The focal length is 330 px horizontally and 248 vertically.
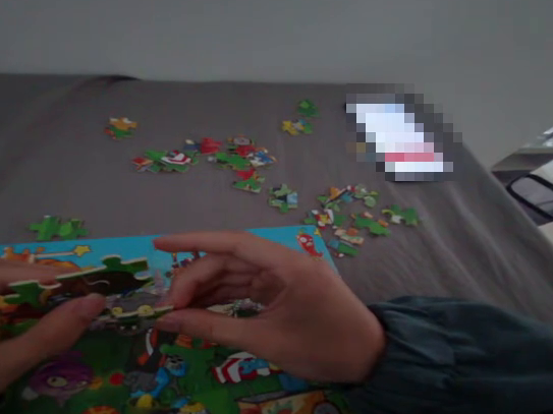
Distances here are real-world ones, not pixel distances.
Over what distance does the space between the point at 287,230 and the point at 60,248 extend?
18.7 cm

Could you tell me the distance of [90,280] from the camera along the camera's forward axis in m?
0.13

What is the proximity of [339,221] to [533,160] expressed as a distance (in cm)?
138.7

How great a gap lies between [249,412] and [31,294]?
6.36 inches

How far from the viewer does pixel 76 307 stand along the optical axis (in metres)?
0.13

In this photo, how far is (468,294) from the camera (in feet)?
0.99

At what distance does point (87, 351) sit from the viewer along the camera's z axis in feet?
0.58

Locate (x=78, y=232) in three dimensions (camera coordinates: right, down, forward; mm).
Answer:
(-156, 26, 238)

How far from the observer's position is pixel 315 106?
43.8 cm

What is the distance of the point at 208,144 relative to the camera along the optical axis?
34.0 cm

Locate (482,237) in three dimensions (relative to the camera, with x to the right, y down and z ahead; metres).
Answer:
(0.205, 0.044, 0.359)

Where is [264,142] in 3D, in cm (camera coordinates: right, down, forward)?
(-1.4, -9.1, 36.6)

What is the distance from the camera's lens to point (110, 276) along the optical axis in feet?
0.43

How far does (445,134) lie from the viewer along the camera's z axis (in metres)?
0.47

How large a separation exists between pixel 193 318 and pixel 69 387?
104mm

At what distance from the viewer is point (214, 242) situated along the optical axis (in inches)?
5.94
